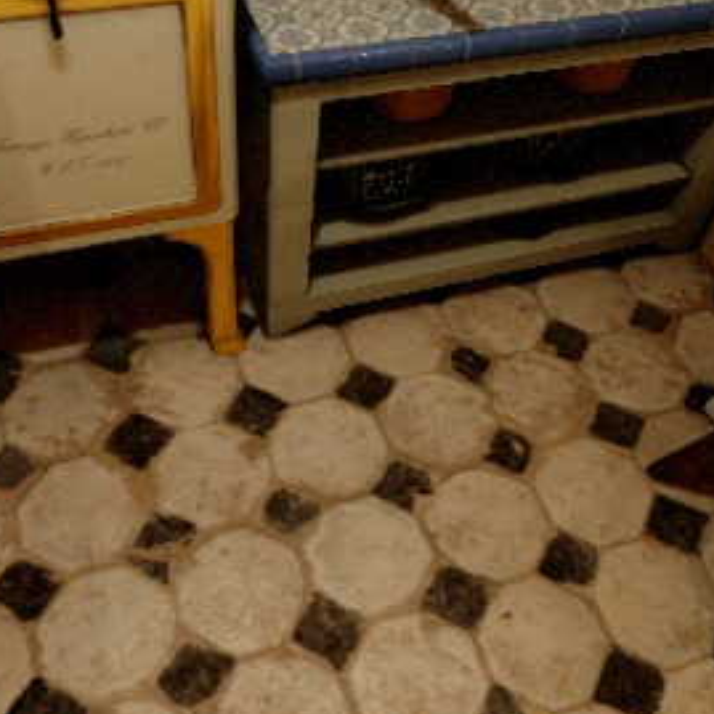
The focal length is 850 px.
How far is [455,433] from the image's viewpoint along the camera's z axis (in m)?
2.04

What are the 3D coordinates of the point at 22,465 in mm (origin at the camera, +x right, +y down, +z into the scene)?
(-743, 243, 1873)

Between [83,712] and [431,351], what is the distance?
1.15 m

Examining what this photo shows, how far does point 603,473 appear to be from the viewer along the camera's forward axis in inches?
79.0

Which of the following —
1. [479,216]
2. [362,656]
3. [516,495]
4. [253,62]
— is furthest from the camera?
[479,216]

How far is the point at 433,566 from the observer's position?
5.98 feet

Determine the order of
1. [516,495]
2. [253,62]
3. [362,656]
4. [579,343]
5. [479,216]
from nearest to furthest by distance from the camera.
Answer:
[253,62] < [362,656] < [516,495] < [479,216] < [579,343]

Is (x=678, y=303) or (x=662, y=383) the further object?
(x=678, y=303)

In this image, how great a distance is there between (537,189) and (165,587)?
4.33 ft

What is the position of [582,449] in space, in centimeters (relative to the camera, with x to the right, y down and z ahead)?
(54, 22, 204)

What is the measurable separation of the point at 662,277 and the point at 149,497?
1538 millimetres

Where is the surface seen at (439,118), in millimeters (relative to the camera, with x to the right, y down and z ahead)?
(186, -539, 1934)

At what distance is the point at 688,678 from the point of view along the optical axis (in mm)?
1727

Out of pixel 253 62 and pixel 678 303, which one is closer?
pixel 253 62

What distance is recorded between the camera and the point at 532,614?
178 cm

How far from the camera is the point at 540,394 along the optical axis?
7.00ft

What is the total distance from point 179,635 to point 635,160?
166cm

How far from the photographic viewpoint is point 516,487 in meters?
1.96

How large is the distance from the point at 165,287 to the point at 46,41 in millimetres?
943

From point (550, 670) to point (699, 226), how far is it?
1360 millimetres

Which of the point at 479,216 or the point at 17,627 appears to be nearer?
the point at 17,627

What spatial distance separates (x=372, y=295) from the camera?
7.09 feet

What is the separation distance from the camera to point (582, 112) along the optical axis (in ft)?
6.55
